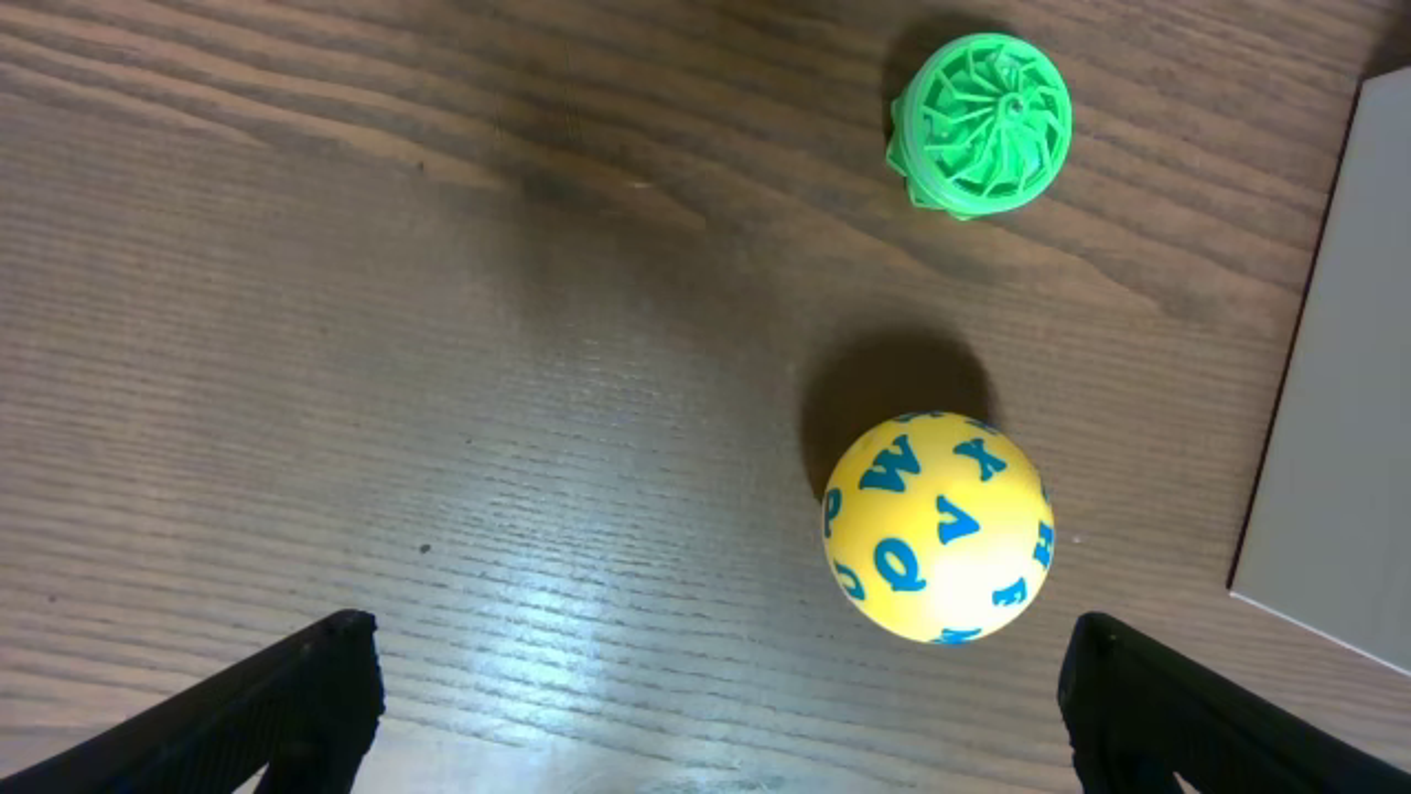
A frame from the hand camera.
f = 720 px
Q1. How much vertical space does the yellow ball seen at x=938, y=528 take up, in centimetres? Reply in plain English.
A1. The yellow ball seen at x=938, y=528 rises 6.4 cm from the table.

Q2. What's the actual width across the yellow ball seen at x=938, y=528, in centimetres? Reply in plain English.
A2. To fit around the yellow ball seen at x=938, y=528, the fingers should spread 5.9 cm.

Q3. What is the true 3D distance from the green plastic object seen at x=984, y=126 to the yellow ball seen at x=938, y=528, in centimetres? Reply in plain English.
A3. The actual distance between the green plastic object seen at x=984, y=126 and the yellow ball seen at x=938, y=528 is close to 11.6 cm.

